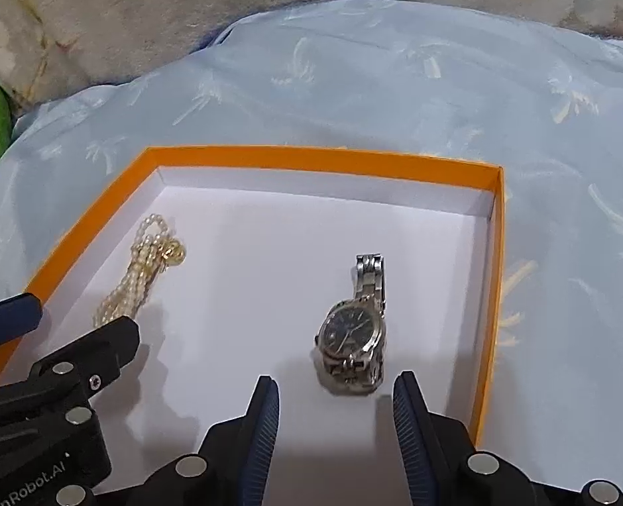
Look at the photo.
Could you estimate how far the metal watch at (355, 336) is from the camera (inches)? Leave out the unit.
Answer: 5.1
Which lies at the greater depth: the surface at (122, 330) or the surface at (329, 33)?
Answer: surface at (329, 33)
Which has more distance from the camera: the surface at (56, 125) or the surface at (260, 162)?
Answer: surface at (56, 125)
